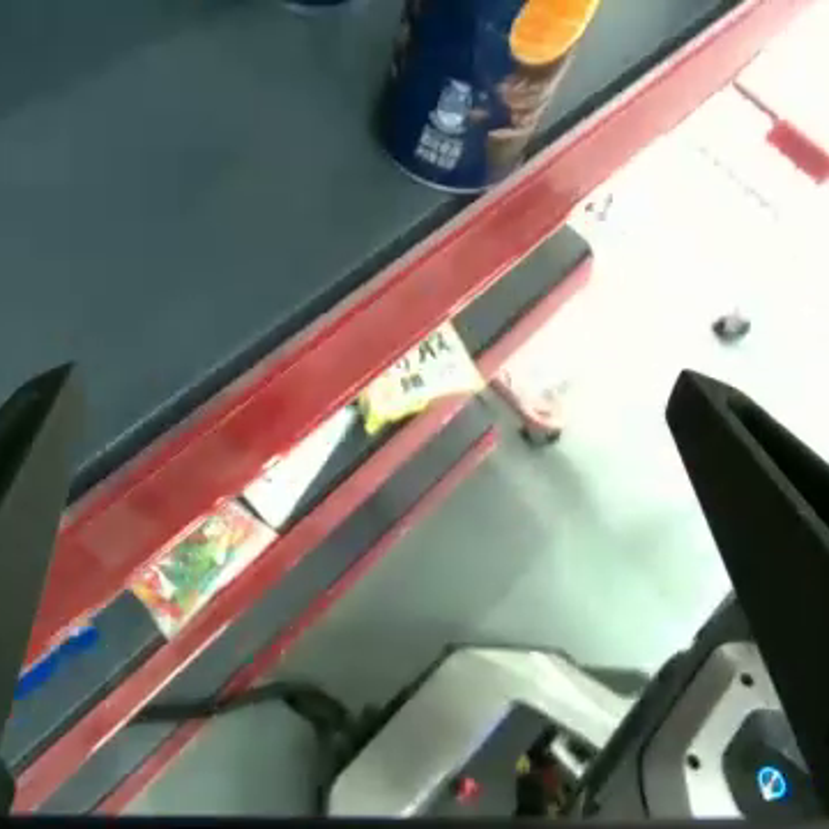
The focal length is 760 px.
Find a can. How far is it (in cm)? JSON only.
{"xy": [482, 49], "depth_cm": 26.0}
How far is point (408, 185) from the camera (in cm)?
31.1
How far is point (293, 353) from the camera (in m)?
0.274
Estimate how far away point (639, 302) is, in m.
1.538
